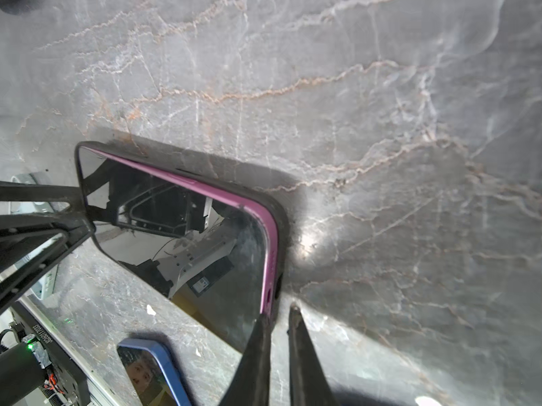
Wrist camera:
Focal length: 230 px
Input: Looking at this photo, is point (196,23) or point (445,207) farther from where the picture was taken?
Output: Point (196,23).
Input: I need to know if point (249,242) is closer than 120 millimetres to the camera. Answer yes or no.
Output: Yes.
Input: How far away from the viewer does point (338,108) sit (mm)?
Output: About 77 millimetres.
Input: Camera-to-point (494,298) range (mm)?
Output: About 70 millimetres.
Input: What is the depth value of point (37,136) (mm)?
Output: About 201 millimetres.
